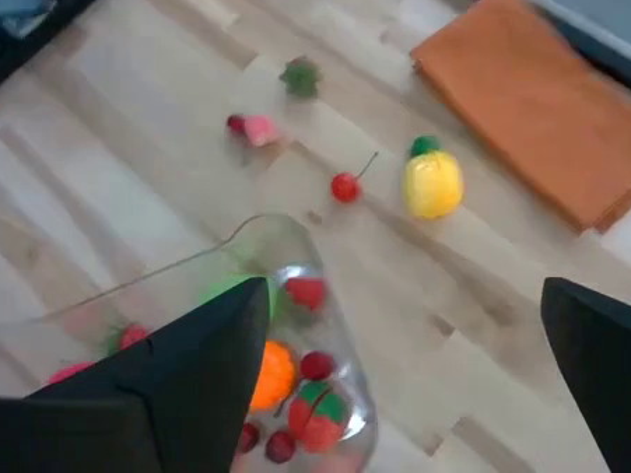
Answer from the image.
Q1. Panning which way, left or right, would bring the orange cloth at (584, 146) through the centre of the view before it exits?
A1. Right

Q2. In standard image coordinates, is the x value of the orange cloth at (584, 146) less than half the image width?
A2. No

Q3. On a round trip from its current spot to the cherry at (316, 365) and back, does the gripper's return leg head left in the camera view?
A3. No

